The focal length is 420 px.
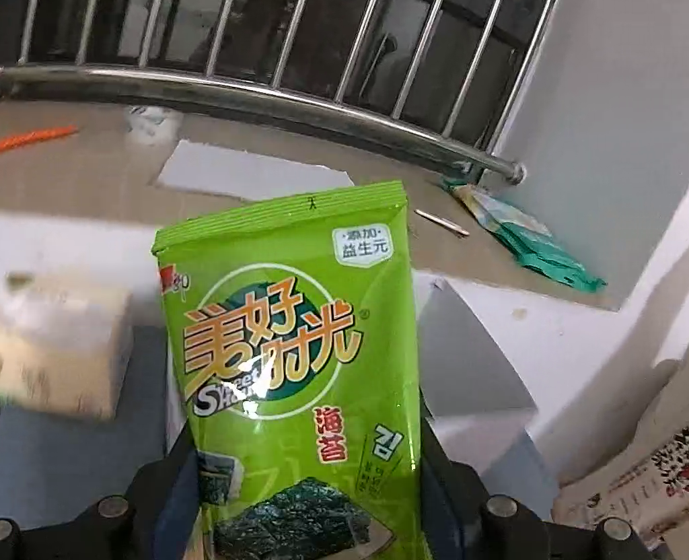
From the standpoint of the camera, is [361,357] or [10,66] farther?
[10,66]

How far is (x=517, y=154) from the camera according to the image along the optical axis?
0.95m

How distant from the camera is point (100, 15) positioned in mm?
547

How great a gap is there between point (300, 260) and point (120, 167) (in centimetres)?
44.2

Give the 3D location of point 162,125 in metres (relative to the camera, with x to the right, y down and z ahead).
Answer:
(-0.258, -0.231, 0.533)

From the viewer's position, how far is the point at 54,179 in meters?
0.37

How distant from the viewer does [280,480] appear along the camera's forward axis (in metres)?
0.09

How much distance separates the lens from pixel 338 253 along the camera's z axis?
0.11 metres

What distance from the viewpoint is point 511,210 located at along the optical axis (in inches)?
31.76

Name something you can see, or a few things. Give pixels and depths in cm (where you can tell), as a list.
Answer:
- beige bag [653,472]
- green seaweed snack packet [297,391]: 10.0 cm

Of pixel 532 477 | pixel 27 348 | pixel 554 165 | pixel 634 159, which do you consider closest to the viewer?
pixel 27 348

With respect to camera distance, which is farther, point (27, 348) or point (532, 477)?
point (532, 477)

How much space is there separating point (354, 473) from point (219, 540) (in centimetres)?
4.1

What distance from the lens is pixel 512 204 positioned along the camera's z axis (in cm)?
95.7

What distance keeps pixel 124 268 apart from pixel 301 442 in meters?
0.33

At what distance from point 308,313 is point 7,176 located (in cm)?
46.0

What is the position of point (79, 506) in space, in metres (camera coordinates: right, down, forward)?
(-0.186, 0.158, 0.217)

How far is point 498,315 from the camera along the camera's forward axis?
21.34 inches
